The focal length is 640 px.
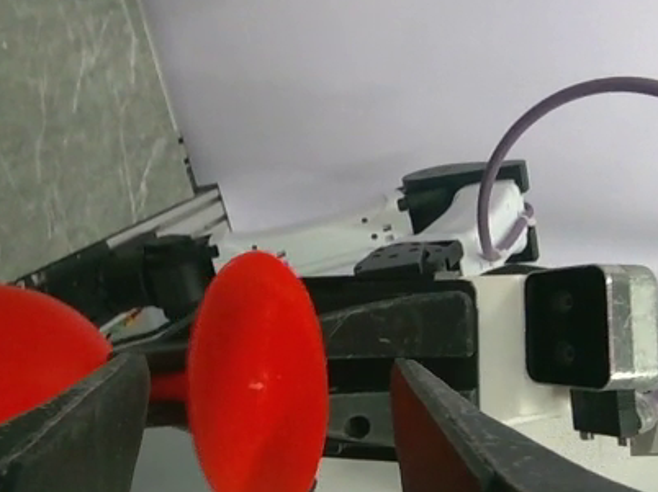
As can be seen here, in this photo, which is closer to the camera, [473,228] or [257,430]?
[257,430]

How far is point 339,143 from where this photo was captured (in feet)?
2.90

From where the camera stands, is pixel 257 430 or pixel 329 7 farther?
pixel 329 7

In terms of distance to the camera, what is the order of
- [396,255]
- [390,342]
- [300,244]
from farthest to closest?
[300,244] > [396,255] > [390,342]

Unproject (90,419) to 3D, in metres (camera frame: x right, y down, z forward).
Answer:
(-0.039, 0.028, 0.101)

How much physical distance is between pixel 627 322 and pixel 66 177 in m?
0.59

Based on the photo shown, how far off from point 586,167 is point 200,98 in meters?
0.53

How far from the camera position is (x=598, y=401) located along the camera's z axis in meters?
0.23

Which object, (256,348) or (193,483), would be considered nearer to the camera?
(256,348)

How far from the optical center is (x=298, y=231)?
62.9 centimetres

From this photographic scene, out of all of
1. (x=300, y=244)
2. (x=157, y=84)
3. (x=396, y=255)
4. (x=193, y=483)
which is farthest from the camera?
(x=157, y=84)

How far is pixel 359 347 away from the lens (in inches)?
8.65

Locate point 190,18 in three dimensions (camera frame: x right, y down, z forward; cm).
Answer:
(-18.9, -30.9, 88.0)

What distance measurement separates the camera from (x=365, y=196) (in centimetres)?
90.0

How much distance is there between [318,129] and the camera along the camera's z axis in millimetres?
884

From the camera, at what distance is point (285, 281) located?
0.18 metres

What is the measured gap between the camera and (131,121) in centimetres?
78.4

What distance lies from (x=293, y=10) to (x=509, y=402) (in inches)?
28.04

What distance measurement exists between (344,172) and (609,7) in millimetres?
370

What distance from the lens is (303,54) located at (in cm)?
85.7

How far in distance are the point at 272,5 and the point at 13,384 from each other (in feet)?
2.45

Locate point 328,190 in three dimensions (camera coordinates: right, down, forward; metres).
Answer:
(-0.002, -0.077, 0.909)

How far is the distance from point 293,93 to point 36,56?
33.9 cm
